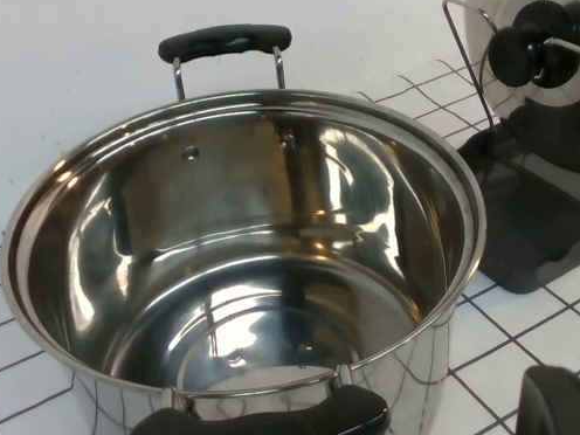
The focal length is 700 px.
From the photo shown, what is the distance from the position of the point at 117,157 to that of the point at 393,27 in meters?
0.34

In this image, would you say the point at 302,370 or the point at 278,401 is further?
the point at 302,370

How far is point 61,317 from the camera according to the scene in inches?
14.17

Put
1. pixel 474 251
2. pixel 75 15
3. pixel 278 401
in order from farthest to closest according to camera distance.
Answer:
pixel 75 15 → pixel 474 251 → pixel 278 401

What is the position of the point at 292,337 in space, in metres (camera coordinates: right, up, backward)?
(0.002, -0.077, -0.448)

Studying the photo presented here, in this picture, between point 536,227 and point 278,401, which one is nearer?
point 278,401

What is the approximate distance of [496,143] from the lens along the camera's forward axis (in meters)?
0.58

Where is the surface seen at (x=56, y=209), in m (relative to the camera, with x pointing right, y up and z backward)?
(-0.125, 0.004, -0.383)

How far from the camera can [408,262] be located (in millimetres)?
432

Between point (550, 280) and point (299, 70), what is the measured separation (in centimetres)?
28.9

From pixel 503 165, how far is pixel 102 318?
0.34 meters

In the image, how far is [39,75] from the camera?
51.8cm

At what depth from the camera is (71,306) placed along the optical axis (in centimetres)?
38.4

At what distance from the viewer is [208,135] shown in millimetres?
447

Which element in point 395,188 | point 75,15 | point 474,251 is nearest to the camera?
point 474,251

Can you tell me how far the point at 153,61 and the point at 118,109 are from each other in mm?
47

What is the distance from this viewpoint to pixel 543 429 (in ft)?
0.31

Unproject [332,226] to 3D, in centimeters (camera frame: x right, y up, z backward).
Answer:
(2.9, -0.6, -47.4)

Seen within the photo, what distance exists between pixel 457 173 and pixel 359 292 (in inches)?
4.96

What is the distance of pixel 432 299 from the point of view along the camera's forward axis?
0.41m

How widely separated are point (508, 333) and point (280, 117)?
197mm

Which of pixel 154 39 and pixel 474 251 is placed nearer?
pixel 474 251

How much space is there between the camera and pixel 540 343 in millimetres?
432
